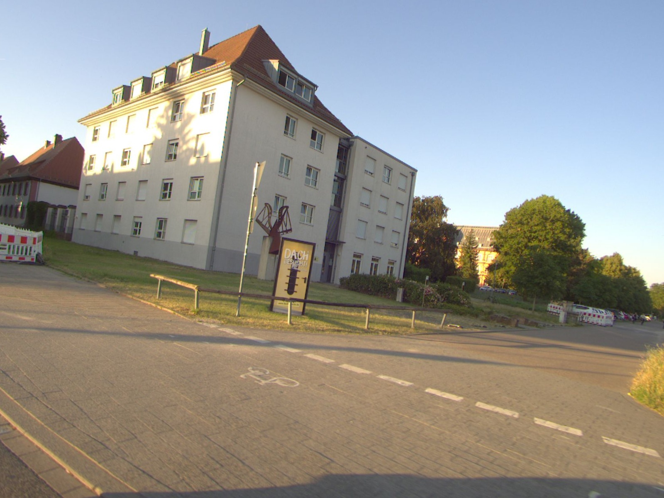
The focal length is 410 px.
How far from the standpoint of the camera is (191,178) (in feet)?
86.1

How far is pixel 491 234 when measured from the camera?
72183 mm

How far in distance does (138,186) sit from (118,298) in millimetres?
23573

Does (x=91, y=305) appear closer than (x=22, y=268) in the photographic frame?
Yes

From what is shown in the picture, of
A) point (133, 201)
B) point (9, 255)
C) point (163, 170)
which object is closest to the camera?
point (9, 255)

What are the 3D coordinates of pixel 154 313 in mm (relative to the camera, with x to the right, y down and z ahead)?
(-3975, 1376, 8883)

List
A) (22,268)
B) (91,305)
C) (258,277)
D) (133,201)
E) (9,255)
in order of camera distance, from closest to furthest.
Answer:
(91,305), (22,268), (9,255), (258,277), (133,201)

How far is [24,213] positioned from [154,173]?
34.0m

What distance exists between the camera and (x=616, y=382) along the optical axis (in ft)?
32.3

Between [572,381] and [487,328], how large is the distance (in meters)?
10.1

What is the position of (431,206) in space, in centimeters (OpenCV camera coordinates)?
(1782, -724, 7499)

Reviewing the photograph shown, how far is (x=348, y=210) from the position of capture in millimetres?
34395

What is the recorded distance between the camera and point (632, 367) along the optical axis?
44.6 ft

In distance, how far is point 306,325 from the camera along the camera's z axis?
10096 millimetres

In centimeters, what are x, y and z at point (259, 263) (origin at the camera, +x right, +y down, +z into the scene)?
(-424, 83, 2386)

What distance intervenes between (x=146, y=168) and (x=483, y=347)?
27.4 meters

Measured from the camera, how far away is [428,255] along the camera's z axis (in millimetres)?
70908

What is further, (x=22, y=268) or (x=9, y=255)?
(x=9, y=255)

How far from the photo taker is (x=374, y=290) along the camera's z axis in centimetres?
2738

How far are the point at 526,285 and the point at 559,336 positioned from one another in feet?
51.9

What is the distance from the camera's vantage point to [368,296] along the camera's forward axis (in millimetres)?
25513

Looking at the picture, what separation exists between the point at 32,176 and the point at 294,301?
53.9 m

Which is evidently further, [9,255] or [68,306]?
[9,255]
